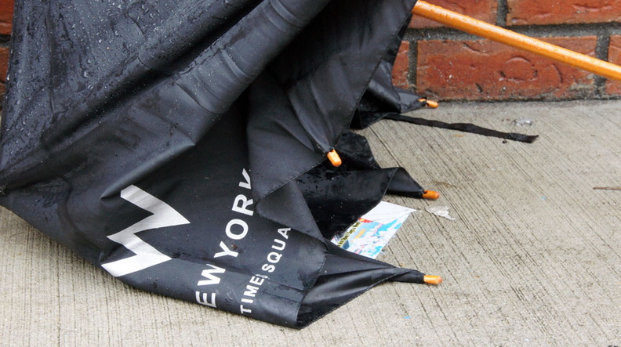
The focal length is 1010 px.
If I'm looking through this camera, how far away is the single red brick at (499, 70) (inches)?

43.9

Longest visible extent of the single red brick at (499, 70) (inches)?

7.7

